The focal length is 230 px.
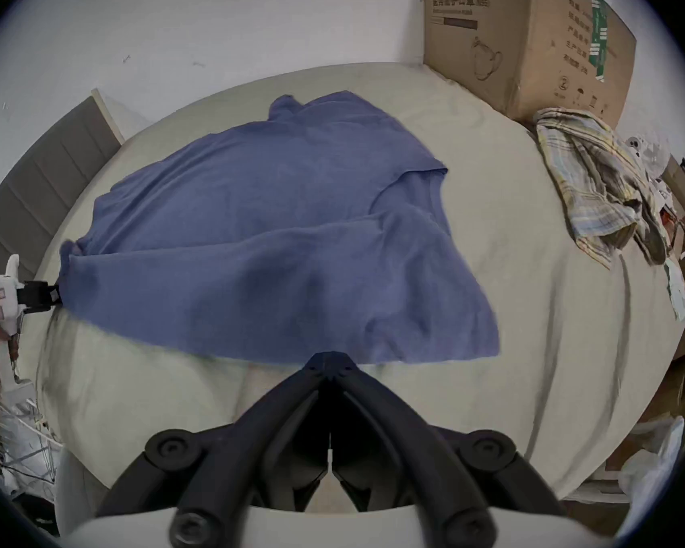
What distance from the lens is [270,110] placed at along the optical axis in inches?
12.21

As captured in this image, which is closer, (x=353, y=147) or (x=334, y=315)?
(x=334, y=315)

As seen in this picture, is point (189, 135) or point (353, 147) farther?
point (189, 135)

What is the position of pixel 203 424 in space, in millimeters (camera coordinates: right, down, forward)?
(-104, 118, 130)

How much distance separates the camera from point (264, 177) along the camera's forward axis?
25.9 cm

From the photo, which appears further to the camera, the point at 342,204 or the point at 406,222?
the point at 342,204

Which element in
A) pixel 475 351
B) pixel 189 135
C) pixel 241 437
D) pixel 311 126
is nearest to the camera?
pixel 241 437

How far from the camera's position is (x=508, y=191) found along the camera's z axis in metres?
0.221

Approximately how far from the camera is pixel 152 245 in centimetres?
22.3

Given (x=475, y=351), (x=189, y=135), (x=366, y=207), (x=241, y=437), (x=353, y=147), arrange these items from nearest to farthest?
(x=241, y=437)
(x=475, y=351)
(x=366, y=207)
(x=353, y=147)
(x=189, y=135)

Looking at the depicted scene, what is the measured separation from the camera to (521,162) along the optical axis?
25.1 centimetres

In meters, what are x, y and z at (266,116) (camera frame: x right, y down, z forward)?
(-0.152, -0.322, 0.376)

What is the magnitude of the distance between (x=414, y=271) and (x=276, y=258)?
4.46 inches

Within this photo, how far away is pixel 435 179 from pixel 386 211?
8.2 cm

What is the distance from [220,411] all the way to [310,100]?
552 millimetres

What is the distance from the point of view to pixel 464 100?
38.1 centimetres

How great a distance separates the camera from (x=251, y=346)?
161 millimetres

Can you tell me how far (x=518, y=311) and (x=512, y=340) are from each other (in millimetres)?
26

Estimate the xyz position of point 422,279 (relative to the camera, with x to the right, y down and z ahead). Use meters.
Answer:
(0.062, 0.005, 0.172)

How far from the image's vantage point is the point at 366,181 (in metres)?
0.235

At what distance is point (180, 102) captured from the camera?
0.649m

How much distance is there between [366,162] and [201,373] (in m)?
0.277

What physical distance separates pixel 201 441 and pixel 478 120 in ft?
1.746
